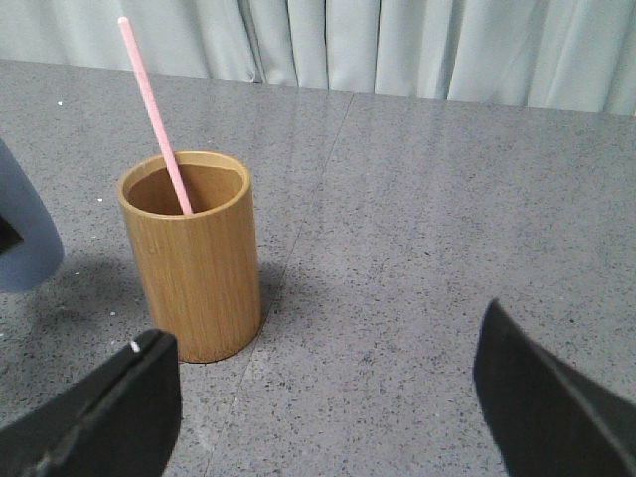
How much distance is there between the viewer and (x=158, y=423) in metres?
0.103

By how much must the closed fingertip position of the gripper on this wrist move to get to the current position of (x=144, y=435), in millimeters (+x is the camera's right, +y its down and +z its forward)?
(-36, 9, -20)

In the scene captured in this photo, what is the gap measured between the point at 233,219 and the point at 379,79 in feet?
1.675

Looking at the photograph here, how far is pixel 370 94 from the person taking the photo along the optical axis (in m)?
0.748

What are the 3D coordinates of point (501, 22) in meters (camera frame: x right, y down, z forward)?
(0.249, -0.273, 0.660)

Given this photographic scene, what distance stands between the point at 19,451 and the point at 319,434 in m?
0.269

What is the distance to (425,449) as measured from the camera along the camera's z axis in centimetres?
30.5

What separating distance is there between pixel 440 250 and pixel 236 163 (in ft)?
0.729

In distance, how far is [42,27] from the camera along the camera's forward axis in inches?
31.64

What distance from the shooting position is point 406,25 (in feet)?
2.249

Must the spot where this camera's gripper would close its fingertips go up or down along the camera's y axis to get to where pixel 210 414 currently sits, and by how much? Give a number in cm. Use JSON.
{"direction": "down", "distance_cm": 9.1}

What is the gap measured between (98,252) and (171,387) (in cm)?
37.9

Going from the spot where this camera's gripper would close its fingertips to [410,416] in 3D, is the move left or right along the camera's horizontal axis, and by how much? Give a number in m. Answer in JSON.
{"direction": "right", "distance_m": 0.060}

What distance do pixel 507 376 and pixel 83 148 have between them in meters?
0.616

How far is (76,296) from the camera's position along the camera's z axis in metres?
0.406

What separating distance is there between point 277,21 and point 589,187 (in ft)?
1.537

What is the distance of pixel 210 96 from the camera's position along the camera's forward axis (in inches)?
28.98

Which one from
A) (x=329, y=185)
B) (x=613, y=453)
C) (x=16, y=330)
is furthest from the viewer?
(x=329, y=185)

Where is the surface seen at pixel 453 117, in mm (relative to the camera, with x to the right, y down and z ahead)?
(193, -152, 684)

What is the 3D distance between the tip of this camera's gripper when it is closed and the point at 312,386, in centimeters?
23.8

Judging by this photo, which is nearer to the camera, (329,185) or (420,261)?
(420,261)

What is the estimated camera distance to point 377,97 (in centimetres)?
73.8

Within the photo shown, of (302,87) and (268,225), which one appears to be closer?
(268,225)

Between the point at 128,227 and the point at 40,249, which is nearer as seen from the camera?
the point at 128,227

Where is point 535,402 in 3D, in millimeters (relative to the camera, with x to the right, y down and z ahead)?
(39, 31, 87)

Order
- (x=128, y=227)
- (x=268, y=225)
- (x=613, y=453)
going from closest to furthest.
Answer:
1. (x=613, y=453)
2. (x=128, y=227)
3. (x=268, y=225)

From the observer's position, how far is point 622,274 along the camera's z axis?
17.05 inches
